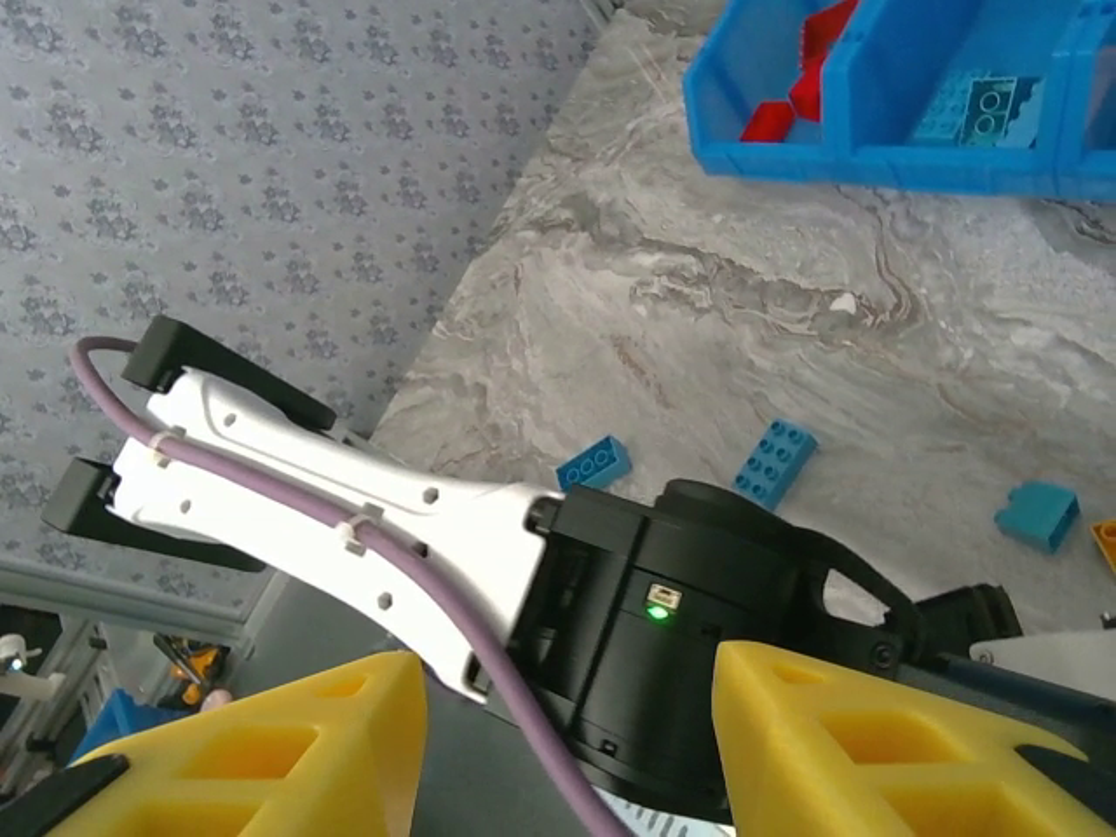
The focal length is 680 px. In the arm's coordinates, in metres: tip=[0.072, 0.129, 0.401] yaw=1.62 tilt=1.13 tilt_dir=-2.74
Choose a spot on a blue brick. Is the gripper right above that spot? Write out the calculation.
Blue brick: pixel (773, 466)
Where the gripper would land: (1007, 802)
Offset right in the image ≈ -0.078 m
Offset up in the image ≈ 0.219 m
Image right, in the arm's axes = (cos(yaw), sin(yaw)) = (cos(1.62), sin(1.62)) = (-0.049, 0.999)
Image up, in the arm's axes = (-sin(yaw), cos(yaw)) = (-0.999, -0.049)
Move = offset right × image right + offset up × image up = -0.078 × (-0.049, 0.999) + 0.219 × (-0.999, -0.049) = (-0.215, -0.089) m
New position = tip + move = (0.072, 0.129) + (-0.215, -0.089) = (-0.143, 0.040) m
Length of the move = √((-0.215)² + (-0.089)²) = 0.233 m
Lined up (within 0.02 m)? 0.233 ≥ 0.02, so no
